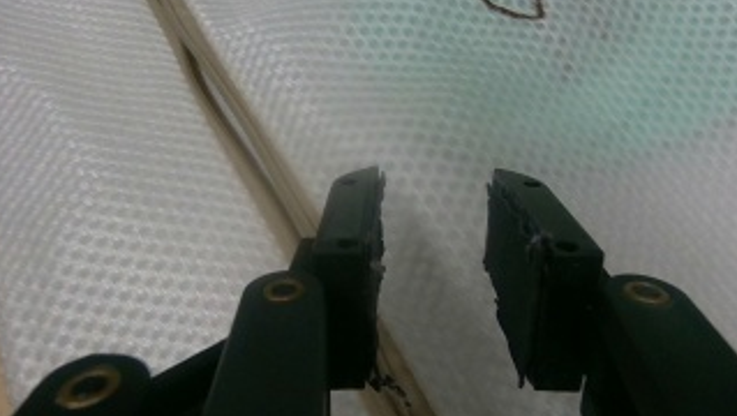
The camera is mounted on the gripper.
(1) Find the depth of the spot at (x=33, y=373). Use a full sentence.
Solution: Looking through the camera, the spot at (x=33, y=373) is about 128 millimetres away.
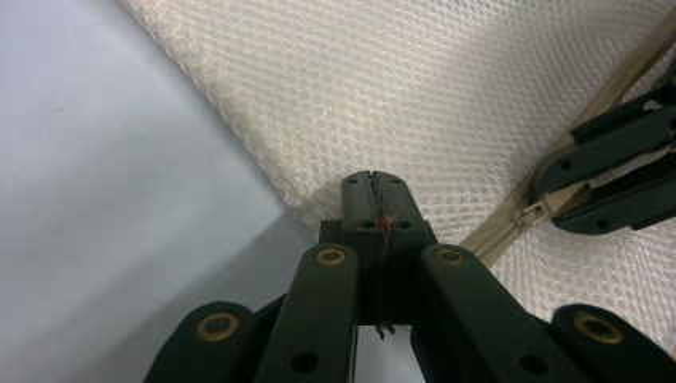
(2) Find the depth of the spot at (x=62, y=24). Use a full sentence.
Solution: Looking through the camera, the spot at (x=62, y=24) is about 105 millimetres away.
